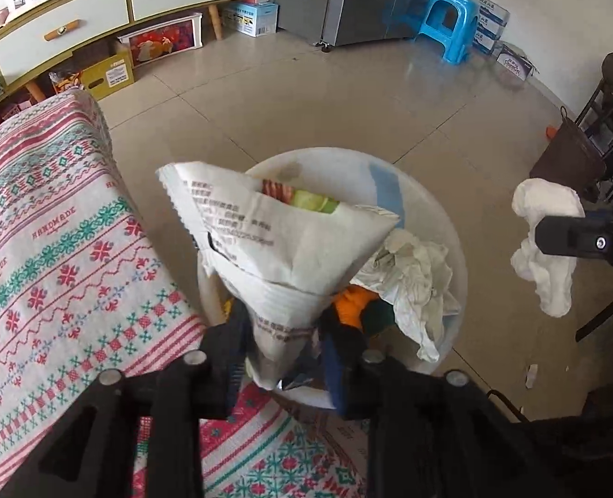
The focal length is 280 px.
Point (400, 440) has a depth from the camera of 2.0 inches.
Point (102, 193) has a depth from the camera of 6.4 inches.
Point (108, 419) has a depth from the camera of 1.8 inches.
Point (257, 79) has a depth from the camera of 31.3 inches.
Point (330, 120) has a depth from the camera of 29.0 inches.
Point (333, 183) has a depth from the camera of 9.5 inches.
